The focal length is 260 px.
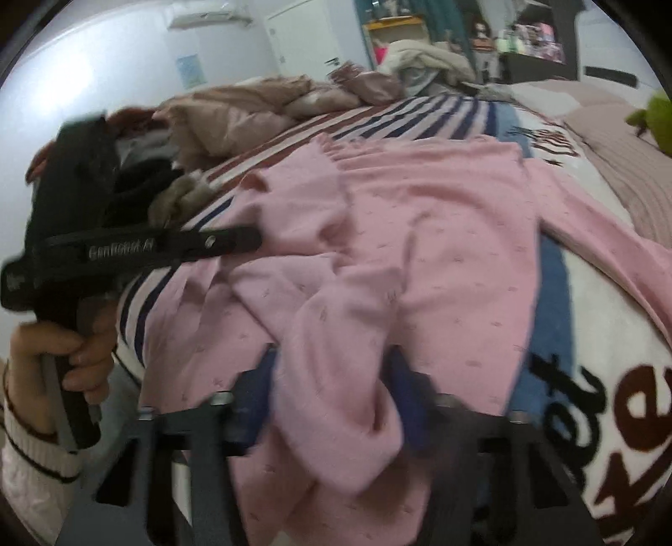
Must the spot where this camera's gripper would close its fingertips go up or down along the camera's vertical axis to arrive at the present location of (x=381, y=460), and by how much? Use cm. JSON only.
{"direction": "down", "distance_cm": 2.2}

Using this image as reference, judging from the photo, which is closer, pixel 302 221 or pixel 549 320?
pixel 549 320

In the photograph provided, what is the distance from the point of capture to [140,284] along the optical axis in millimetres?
263

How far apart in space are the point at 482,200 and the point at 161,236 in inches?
8.65

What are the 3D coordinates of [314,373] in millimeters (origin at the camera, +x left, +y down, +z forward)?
(6, 32, 91)

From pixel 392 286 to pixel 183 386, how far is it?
0.12 metres

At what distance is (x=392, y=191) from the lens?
23.2cm

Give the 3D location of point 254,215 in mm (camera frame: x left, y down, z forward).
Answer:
(51, -47, 167)

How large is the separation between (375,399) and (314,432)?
0.03 m

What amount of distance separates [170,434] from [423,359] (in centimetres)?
10.9

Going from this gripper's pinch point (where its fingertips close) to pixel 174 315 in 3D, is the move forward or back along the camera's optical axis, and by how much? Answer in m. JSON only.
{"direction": "forward", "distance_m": 0.034}

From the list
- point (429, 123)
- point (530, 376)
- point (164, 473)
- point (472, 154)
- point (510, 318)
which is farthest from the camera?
point (429, 123)

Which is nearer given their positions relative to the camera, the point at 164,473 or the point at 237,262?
the point at 164,473

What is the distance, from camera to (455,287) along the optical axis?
5.52 inches

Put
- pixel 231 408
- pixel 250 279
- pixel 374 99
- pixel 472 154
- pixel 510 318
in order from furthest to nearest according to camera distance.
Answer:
pixel 374 99 > pixel 472 154 > pixel 250 279 > pixel 510 318 > pixel 231 408

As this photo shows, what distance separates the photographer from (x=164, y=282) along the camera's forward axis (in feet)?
0.80

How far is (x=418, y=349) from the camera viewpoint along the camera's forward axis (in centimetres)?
11.9

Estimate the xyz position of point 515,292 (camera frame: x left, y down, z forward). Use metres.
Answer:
(-0.110, 0.004, 0.125)

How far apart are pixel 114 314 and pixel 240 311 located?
0.09 metres

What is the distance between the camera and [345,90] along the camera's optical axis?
84.6 centimetres

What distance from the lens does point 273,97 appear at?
748mm

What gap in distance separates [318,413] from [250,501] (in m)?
0.06

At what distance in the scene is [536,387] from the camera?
8.9 centimetres

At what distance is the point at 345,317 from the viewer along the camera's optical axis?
104 mm

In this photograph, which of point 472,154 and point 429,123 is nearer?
point 472,154

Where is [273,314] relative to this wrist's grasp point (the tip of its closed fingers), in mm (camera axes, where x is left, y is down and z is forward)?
(31, -21, 5)

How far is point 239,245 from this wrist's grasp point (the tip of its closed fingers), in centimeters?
8.8
